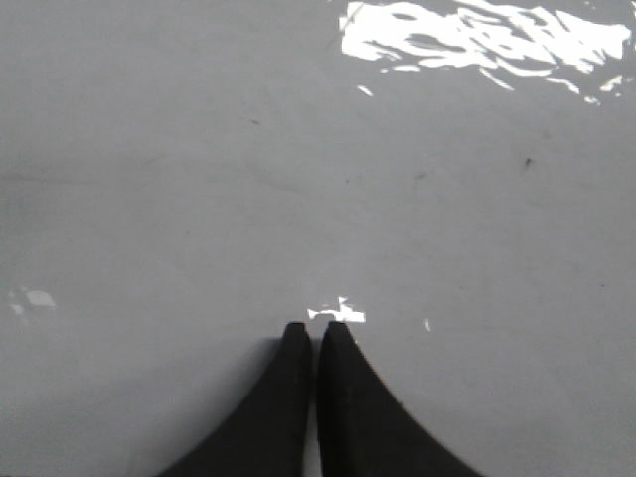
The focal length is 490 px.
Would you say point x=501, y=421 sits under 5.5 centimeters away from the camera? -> nope
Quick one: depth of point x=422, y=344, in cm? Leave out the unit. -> 13
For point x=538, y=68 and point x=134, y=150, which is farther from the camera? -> point x=538, y=68
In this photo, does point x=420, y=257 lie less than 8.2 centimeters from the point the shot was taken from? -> nope
